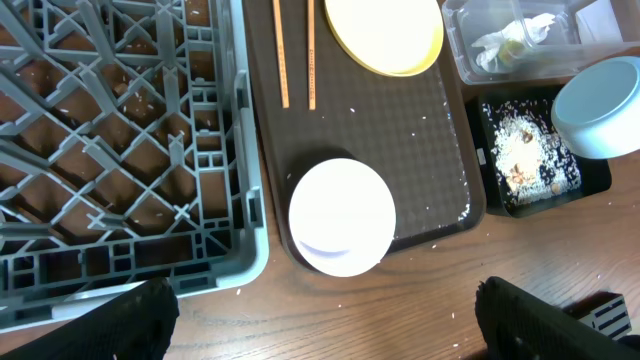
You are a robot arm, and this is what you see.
The wooden chopstick at 283,94 — how far ahead of the fingertips along the approach axis (mm)? Roughly is fine. Digits only.

306

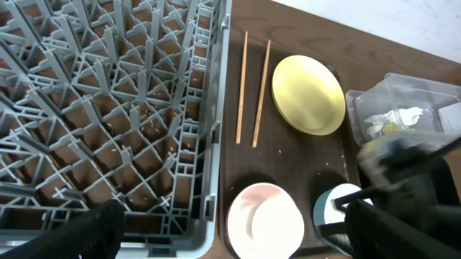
The wooden chopstick at 266,60 — how far ahead of the fingertips along the approach axis (mm)? Roughly is fine. Digits only.

439

